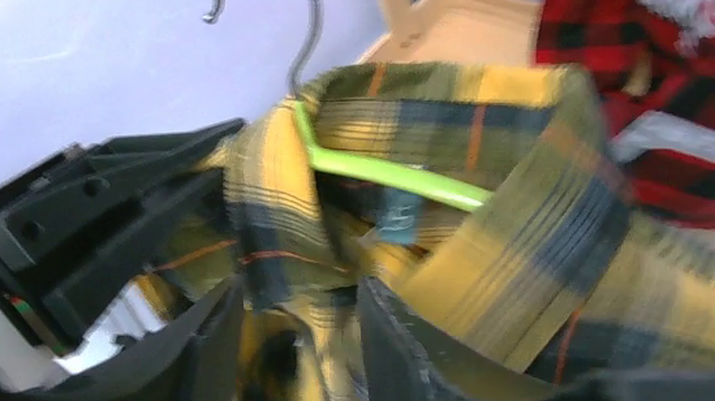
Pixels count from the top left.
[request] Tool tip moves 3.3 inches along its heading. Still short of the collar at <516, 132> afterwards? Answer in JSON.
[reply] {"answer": false}
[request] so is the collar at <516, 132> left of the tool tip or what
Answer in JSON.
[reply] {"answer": false}
